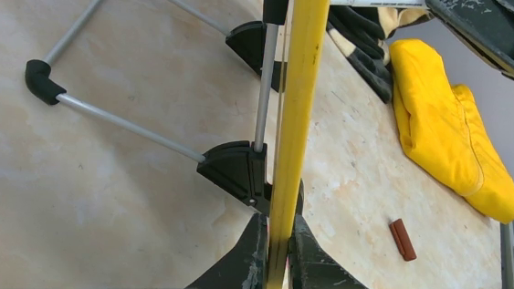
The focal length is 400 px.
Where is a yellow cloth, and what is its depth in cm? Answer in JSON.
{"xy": [445, 140], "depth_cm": 55.0}
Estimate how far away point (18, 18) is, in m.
0.214
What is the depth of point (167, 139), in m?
0.244
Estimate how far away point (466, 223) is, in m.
0.552
